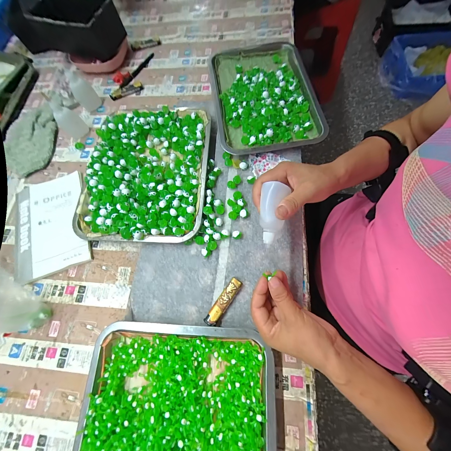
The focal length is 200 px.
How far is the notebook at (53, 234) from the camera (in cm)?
38.3
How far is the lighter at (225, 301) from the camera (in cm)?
31.5
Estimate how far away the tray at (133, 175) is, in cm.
39.2
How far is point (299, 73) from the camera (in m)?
0.399
